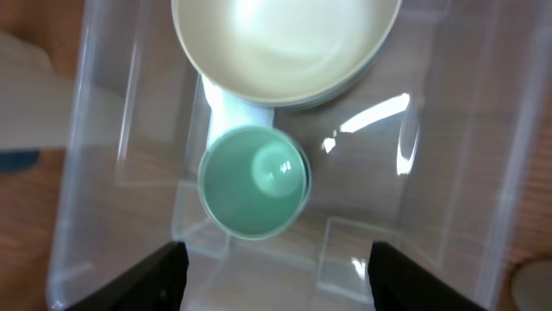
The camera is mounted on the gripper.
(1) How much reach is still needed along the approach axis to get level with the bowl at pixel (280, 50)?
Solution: around 21.0 centimetres
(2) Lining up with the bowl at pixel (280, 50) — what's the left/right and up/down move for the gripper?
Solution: right 0.5 centimetres, up 5.1 centimetres
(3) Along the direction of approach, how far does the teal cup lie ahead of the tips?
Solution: around 16.3 centimetres
